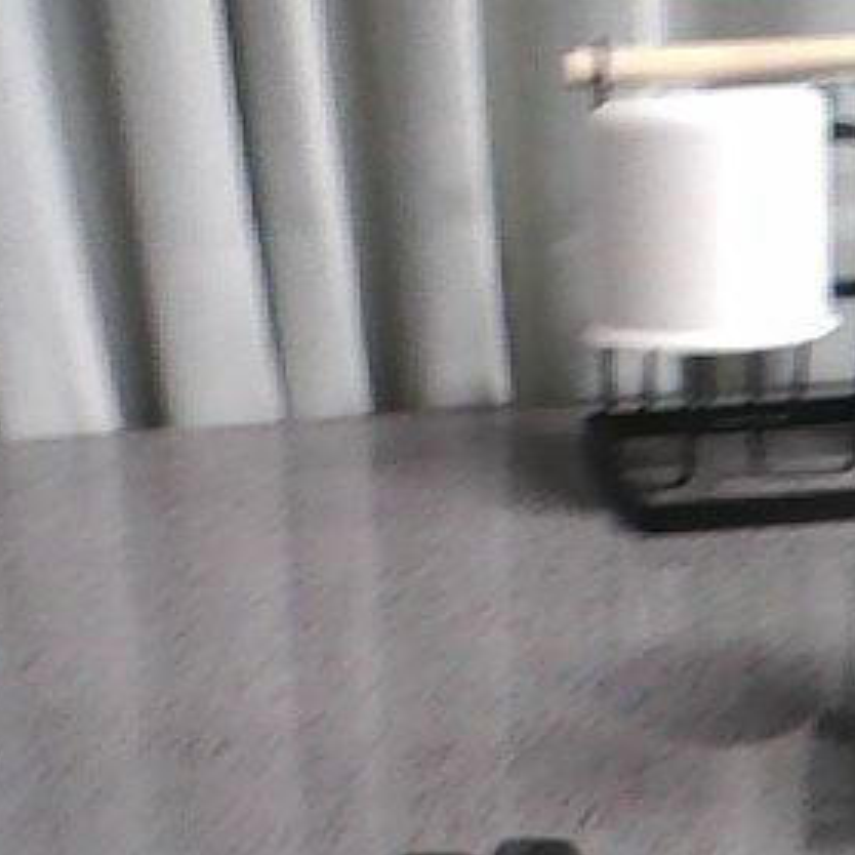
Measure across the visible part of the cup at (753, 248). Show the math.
True span ≈ 8.9 cm
Edge pixels: (753, 87), (753, 349)
Apparent span = 349 - 87 = 262 px
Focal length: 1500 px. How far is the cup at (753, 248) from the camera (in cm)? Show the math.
Depth = focal length × true span / apparent span = 1500 × 8.9 / 262 = 51.0 cm
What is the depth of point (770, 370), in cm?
71.1
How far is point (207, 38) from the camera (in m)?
0.678
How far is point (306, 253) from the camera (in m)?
0.721
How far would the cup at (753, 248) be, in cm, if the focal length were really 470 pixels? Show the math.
Depth = focal length × true span / apparent span = 470 × 8.9 / 262 = 16.0 cm
